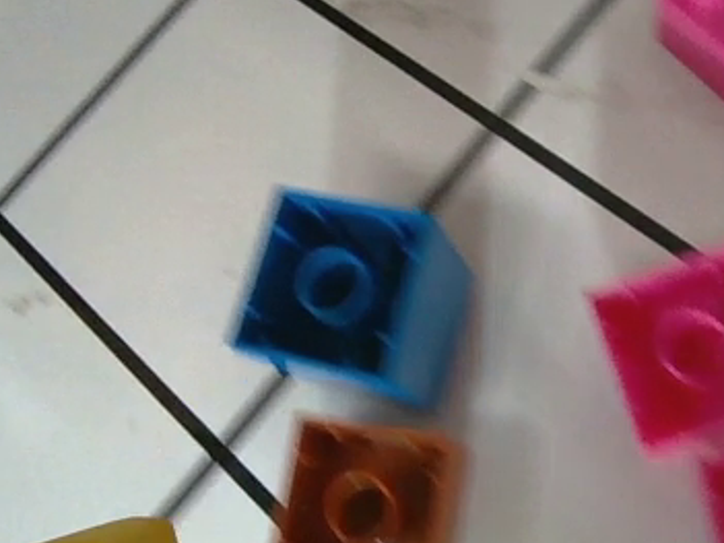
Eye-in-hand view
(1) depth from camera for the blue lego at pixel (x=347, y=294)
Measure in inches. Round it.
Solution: 6
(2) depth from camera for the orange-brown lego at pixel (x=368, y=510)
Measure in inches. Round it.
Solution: 6
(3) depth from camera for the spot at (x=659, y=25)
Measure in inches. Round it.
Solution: 7
